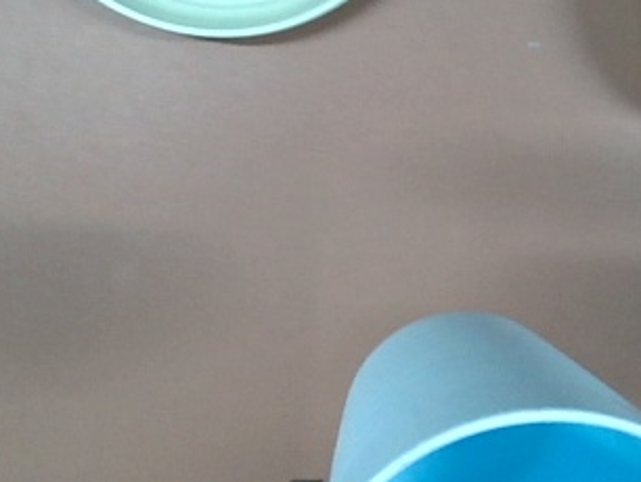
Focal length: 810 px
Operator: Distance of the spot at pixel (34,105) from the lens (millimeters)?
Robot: 398
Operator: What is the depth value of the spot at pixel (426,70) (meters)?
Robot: 0.387
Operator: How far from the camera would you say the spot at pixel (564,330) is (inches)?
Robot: 16.0
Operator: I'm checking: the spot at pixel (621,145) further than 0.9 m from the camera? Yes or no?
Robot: No
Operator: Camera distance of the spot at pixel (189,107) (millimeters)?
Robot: 395
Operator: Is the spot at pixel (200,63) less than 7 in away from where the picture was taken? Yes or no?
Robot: No
